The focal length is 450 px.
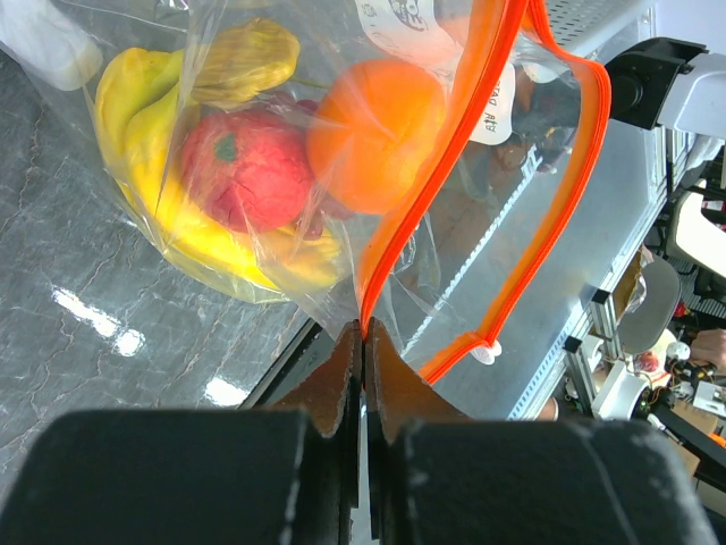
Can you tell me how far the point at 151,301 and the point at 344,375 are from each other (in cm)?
24.3

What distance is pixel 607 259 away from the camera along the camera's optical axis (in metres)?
0.84

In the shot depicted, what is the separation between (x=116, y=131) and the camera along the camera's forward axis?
216 mm

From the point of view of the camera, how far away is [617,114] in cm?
43.2

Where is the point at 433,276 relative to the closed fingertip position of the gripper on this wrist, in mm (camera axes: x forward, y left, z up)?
(346, -73, 16)

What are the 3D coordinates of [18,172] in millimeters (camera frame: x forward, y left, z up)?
(230, 184, 54)

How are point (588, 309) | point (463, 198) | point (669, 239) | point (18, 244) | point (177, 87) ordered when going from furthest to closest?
point (669, 239) > point (588, 309) > point (463, 198) > point (18, 244) > point (177, 87)

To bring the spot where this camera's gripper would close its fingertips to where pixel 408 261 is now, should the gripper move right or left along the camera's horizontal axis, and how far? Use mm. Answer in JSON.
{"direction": "right", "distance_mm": 42}

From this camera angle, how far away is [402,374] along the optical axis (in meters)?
0.10

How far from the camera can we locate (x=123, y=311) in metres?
0.29

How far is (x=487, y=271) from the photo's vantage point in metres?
0.56

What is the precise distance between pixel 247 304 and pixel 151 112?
0.17 metres

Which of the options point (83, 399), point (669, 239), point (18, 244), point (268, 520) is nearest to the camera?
point (268, 520)

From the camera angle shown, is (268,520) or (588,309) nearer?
(268,520)

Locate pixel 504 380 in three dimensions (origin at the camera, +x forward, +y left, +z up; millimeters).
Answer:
(696, -211, -167)

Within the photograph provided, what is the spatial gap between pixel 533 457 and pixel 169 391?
0.34 metres

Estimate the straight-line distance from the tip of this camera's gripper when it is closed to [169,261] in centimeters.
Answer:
19.2

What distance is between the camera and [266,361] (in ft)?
1.23

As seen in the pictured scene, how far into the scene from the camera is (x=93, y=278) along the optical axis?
0.27 metres

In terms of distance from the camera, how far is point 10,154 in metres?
0.23

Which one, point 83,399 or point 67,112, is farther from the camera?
point 83,399

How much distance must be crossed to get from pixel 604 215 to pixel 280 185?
0.71m

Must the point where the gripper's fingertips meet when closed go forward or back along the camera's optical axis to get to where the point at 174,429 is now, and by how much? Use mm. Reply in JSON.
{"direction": "back", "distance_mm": 116}

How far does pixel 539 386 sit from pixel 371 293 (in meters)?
0.76

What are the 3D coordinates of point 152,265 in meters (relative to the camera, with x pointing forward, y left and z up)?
(0.290, 0.142, 0.006)

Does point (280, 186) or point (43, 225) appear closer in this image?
point (280, 186)

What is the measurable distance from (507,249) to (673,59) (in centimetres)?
25.5
